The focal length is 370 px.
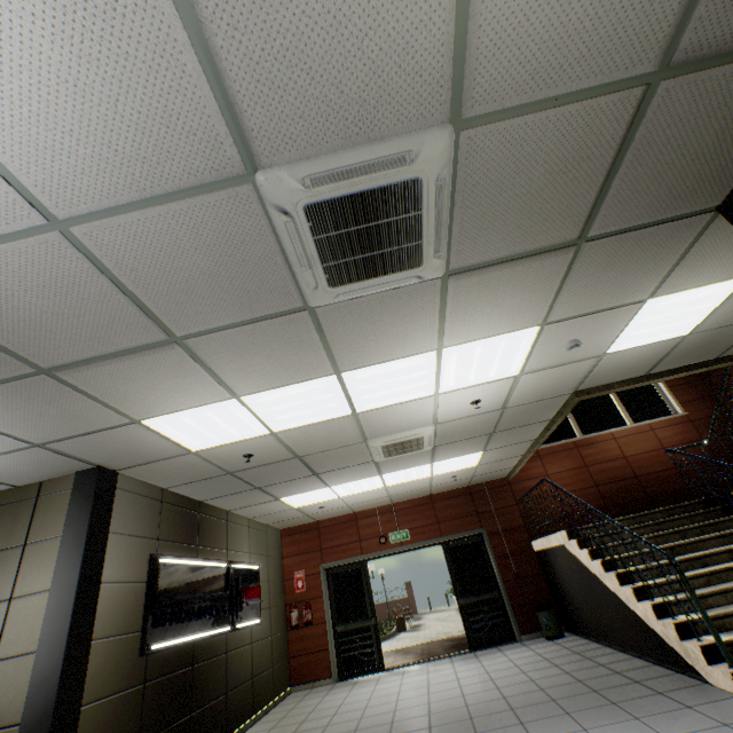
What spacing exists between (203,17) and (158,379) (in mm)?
2483

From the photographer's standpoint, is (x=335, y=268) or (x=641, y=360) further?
(x=641, y=360)

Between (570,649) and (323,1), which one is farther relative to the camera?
(570,649)

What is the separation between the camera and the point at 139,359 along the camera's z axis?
2771mm

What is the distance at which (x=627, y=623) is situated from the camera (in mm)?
5410

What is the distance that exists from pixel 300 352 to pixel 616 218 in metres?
2.50

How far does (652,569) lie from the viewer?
5.21 meters

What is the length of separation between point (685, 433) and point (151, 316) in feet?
39.5

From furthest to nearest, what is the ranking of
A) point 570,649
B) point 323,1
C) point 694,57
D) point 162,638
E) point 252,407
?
point 570,649
point 162,638
point 252,407
point 694,57
point 323,1

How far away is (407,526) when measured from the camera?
9188mm

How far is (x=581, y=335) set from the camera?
3789mm

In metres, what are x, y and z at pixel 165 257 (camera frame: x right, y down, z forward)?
(-1.14, -0.62, 2.07)

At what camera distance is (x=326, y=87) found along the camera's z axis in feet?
5.05

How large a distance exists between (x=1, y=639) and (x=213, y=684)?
119 inches

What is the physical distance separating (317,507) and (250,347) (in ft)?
20.7

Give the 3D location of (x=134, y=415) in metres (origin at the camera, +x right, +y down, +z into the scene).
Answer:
(-2.17, 0.46, 3.44)

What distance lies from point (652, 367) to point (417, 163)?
16.0 ft

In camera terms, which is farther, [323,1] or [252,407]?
[252,407]

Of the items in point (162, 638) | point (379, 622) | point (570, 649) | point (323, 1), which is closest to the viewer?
point (323, 1)

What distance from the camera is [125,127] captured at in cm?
152

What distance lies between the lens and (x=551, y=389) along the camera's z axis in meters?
4.93

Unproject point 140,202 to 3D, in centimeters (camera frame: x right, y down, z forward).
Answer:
(-111, -81, 180)

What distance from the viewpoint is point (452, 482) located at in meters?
8.77
